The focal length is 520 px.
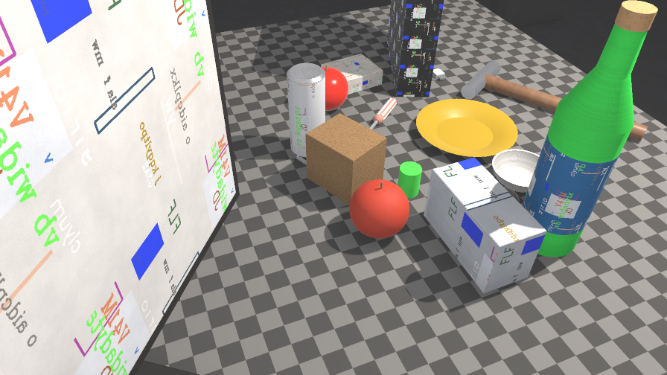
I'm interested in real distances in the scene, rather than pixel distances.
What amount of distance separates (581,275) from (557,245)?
0.04m

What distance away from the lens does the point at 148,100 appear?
1.150ft

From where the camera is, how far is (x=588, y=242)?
0.66 m

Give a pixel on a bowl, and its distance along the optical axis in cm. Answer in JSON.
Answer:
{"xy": [515, 168], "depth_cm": 75.7}

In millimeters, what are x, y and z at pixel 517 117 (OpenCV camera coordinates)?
(309, -117, 865)

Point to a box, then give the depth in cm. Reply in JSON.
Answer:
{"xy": [344, 156], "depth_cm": 65.7}

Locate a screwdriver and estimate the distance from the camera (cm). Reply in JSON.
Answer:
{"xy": [383, 112], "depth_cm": 84.6}

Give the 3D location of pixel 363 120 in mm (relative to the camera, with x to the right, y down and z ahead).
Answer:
(50, -112, 856)

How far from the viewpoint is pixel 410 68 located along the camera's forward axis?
87.3 cm

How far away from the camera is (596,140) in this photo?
52.1 cm

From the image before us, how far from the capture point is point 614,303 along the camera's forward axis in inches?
23.14

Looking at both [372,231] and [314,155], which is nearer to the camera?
[372,231]

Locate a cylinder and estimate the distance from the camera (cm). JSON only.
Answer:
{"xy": [409, 178], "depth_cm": 69.2}

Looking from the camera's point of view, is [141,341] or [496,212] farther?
[496,212]

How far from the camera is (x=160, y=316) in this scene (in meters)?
0.42

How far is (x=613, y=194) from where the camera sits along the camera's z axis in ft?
2.38

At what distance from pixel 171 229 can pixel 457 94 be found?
0.65 meters

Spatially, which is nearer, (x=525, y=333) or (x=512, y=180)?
(x=525, y=333)

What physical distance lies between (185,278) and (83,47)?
0.24 meters

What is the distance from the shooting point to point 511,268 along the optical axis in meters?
0.58

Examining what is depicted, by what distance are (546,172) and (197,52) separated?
1.300 ft
